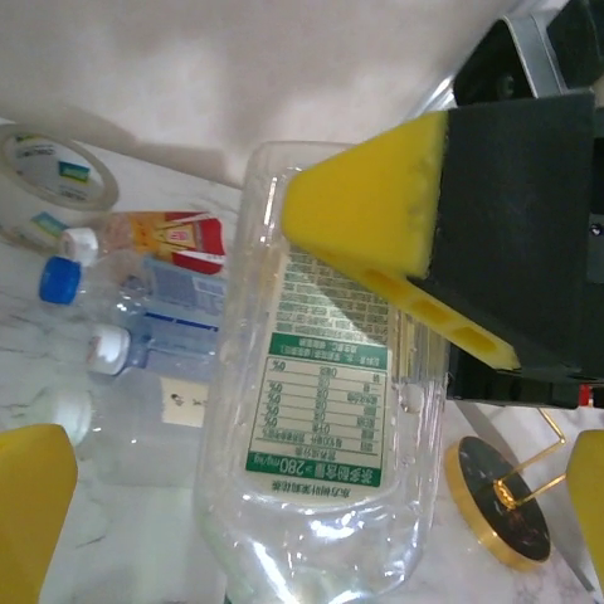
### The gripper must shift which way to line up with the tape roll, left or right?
Should be left.

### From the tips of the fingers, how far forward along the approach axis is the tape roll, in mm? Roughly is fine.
Still 272mm.

